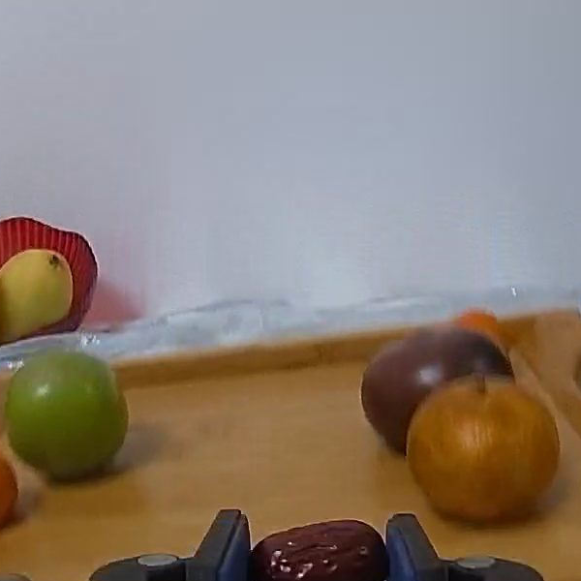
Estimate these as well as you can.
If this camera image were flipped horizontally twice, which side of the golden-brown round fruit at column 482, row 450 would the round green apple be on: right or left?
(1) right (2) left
2
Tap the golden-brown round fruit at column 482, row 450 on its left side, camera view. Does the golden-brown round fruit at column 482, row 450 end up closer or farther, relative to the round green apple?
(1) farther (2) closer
1
